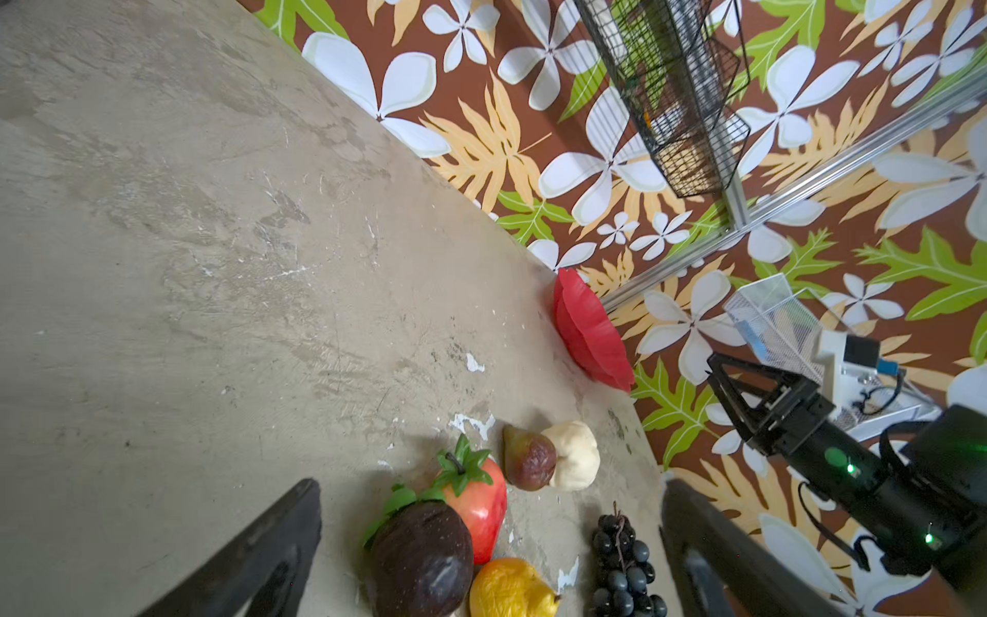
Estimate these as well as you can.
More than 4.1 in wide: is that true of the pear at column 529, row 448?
nope
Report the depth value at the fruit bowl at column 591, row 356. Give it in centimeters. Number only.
58
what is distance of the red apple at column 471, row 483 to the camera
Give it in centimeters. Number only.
24
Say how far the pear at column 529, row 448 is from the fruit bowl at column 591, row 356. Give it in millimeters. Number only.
300
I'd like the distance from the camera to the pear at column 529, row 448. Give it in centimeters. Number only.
32
